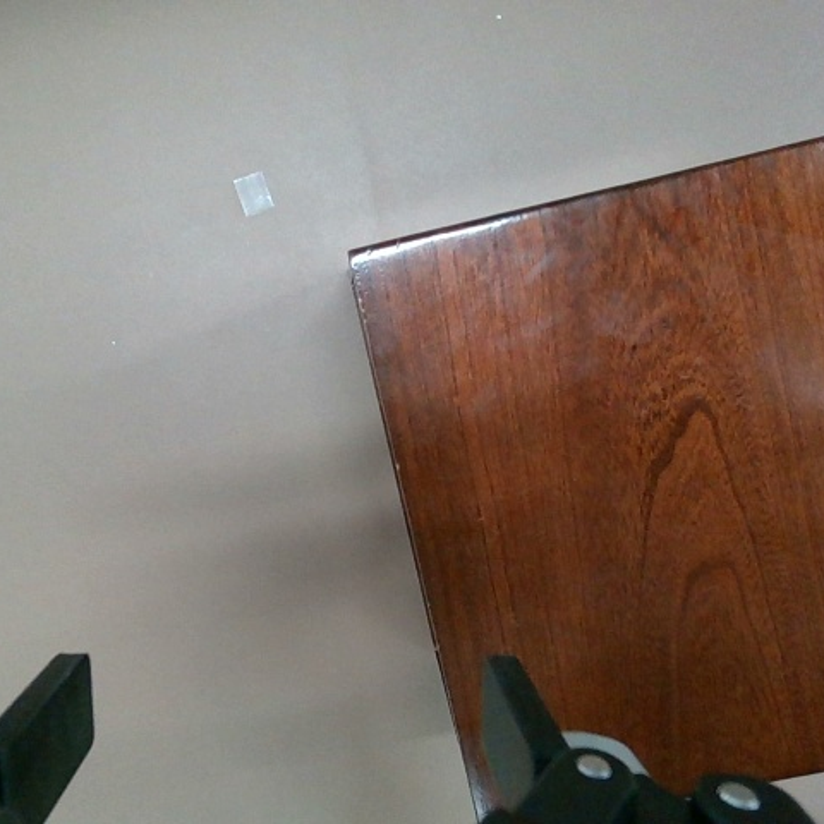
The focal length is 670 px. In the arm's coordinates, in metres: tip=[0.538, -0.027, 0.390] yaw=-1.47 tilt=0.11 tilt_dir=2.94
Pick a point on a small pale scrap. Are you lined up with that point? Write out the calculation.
Small pale scrap: at (256, 194)
Spot straight below the gripper: (332, 401)
Error right in the image ~ -0.058 m
Error up in the image ~ 0.167 m
Image right, in the arm's axes = (cos(yaw), sin(yaw)) = (cos(-1.47), sin(-1.47)) = (0.101, -0.995)
Image up, in the arm's axes = (-sin(yaw), cos(yaw)) = (0.995, 0.101)
Move = error right * image right + error up * image up = -0.058 * (0.101, -0.995) + 0.167 * (0.995, 0.101) = (0.160, 0.075) m
New position = tip + move = (0.538, -0.027) + (0.160, 0.075) = (0.698, 0.048) m
Length of the move = sqrt(0.160**2 + 0.075**2) = 0.177 m
Lined up (within 0.02 m)? 0.177 >= 0.02, so no
